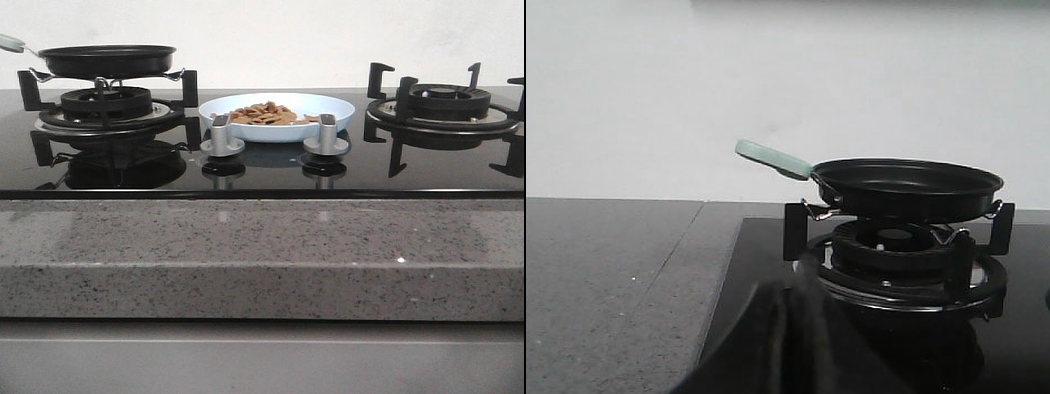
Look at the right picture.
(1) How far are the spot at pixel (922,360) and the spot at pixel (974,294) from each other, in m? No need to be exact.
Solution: 0.10
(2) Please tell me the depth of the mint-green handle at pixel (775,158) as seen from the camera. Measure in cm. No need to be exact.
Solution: 39
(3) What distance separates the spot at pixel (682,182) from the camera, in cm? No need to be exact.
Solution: 75
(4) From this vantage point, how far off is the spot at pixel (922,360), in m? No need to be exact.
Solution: 0.34
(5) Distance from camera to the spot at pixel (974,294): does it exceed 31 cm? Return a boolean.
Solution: True
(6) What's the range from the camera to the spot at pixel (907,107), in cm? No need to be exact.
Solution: 72
